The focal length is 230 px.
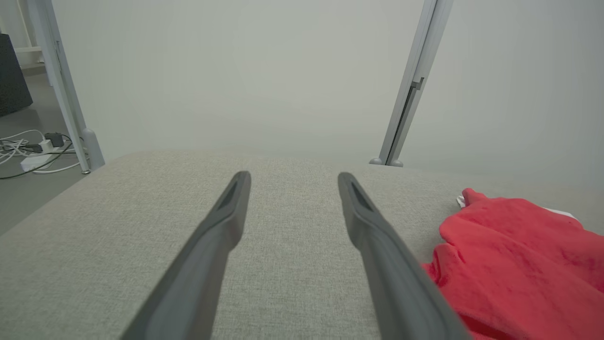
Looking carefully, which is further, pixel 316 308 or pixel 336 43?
pixel 336 43

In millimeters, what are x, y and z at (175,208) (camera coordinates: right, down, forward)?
(-159, 56, 288)

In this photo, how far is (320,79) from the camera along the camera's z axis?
0.654 metres

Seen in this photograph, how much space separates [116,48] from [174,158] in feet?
1.614

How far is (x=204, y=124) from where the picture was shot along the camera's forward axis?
734 millimetres

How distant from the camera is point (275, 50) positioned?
2.043 ft

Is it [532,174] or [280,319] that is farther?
[532,174]

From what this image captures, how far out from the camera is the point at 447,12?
22.19 inches

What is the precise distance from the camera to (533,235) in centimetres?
20.2

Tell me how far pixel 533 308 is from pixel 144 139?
3.129ft

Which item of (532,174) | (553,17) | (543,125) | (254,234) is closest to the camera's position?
(254,234)

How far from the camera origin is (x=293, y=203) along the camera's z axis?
31.4 cm

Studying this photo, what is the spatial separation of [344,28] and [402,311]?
669mm

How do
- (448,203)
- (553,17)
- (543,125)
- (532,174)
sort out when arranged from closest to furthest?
(448,203) < (553,17) < (543,125) < (532,174)

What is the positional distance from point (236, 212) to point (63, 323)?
21.2 centimetres

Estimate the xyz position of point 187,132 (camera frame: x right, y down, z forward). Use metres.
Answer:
(-0.377, -0.105, 0.748)

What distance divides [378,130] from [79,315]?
2.378 feet

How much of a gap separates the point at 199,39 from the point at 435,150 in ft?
2.565

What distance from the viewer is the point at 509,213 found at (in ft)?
0.735

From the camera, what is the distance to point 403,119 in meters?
0.712

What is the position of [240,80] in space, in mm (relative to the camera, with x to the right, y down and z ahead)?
(-179, -244, 664)

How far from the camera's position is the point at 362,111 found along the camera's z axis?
2.272ft

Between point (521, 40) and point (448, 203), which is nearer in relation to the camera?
point (448, 203)
